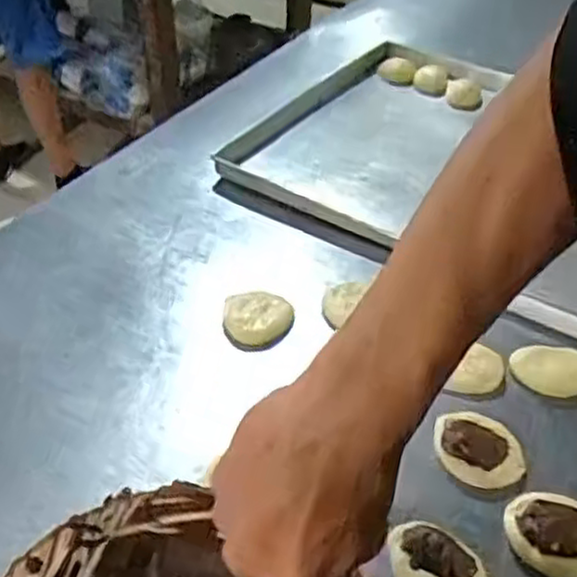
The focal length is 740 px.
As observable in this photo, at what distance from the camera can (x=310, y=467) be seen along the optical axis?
0.33 metres

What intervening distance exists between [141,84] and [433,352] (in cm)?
217.5

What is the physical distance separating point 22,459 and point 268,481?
0.40 metres

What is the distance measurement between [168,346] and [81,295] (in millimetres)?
139

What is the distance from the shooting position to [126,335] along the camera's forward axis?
774 millimetres

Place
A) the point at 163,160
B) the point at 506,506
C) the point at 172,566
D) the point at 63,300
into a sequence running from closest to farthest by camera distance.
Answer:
the point at 172,566 → the point at 506,506 → the point at 63,300 → the point at 163,160

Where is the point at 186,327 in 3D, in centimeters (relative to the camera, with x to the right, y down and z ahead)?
(-10.8, 4.2, 77.4)

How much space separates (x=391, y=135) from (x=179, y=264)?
1.290 feet

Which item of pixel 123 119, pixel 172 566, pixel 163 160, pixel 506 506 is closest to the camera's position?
pixel 172 566

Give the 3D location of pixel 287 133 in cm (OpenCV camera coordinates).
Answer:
(-0.2, -22.0, 104.4)

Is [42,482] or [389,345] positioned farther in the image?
[42,482]

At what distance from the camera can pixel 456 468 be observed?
0.64m

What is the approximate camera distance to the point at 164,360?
2.450ft

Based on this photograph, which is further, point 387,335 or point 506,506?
point 506,506

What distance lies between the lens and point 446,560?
56.4 centimetres

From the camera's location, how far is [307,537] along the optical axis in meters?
0.33

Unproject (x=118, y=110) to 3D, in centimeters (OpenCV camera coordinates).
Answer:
(-55.2, -57.6, 236.0)

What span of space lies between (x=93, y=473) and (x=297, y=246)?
36.7cm

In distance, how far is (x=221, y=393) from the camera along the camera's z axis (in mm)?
709

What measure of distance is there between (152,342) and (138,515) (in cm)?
33.4

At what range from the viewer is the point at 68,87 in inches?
96.52

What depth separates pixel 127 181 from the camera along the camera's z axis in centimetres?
99.6

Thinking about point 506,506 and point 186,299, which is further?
point 186,299
